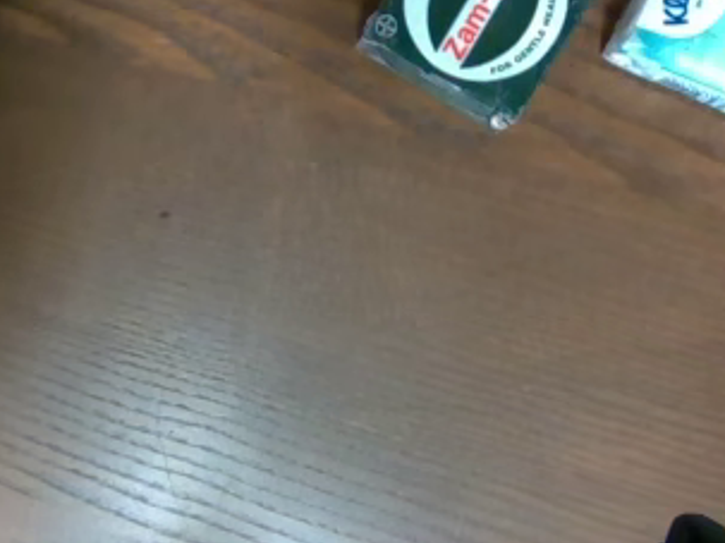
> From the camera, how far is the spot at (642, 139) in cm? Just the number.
31
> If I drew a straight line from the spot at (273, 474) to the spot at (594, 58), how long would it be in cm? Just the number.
20
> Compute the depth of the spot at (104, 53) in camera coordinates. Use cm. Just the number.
29
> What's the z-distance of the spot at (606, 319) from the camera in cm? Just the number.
31
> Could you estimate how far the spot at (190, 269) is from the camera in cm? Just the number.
30
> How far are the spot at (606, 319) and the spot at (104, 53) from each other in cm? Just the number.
22
